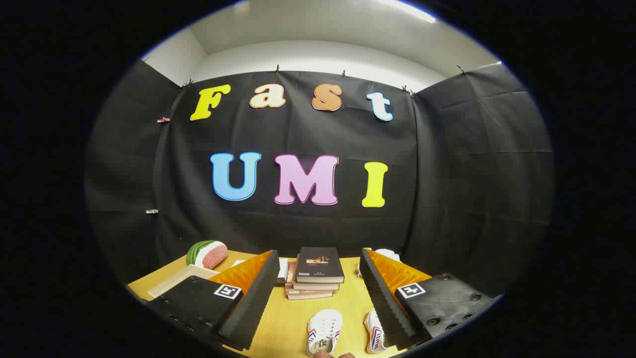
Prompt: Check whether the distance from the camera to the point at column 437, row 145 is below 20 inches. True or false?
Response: False.

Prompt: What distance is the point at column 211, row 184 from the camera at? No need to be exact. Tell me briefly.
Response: The distance from the camera to the point at column 211, row 184 is 35 inches.

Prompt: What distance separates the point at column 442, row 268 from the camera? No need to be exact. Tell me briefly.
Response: The point at column 442, row 268 has a depth from the camera of 28 inches.

